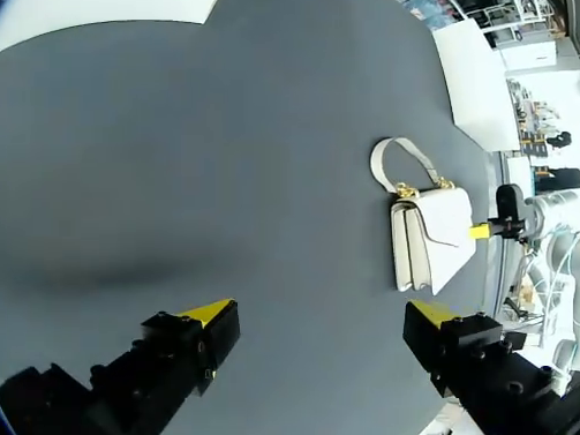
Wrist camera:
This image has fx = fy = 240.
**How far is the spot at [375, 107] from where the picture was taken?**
12.1 inches

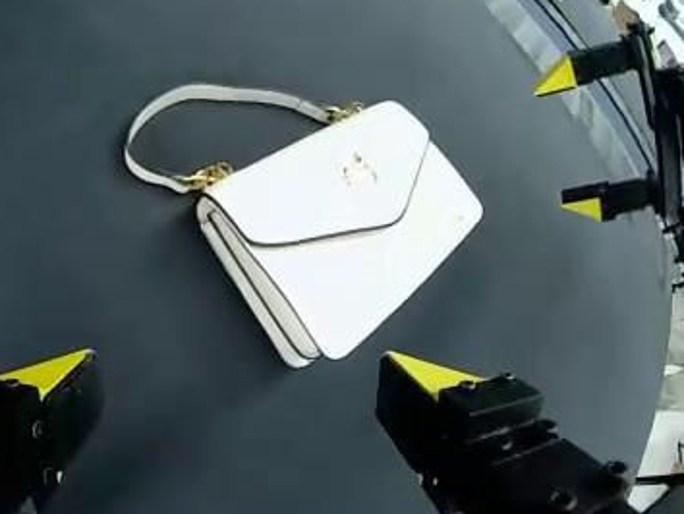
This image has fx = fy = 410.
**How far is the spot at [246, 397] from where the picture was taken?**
10.4 inches

